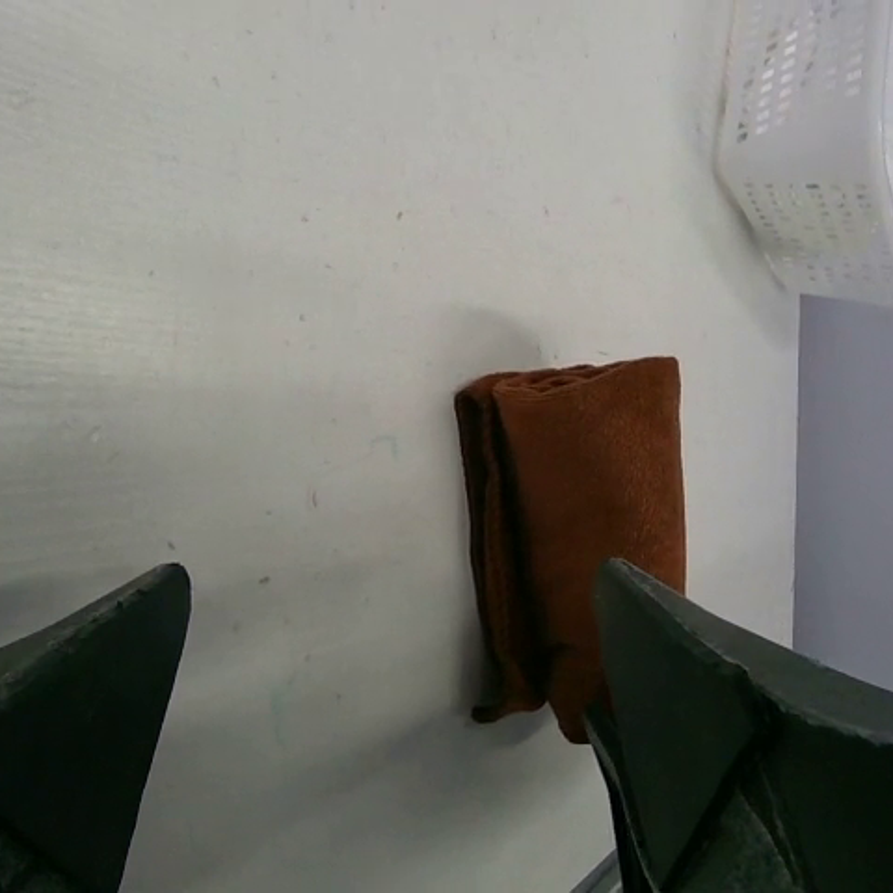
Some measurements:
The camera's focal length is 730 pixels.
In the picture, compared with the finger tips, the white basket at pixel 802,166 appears higher.
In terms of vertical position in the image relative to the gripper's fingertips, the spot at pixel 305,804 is further down.
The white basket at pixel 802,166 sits 17 inches from the gripper's fingertips.
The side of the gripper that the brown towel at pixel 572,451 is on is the right.
